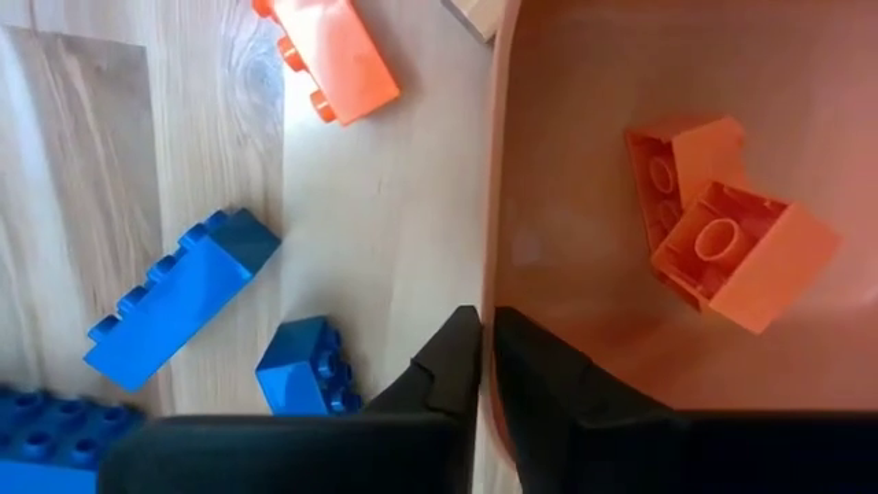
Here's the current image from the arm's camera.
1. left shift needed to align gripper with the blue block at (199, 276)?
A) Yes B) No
A)
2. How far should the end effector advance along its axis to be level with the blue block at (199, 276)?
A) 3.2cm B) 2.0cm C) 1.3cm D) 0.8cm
A)
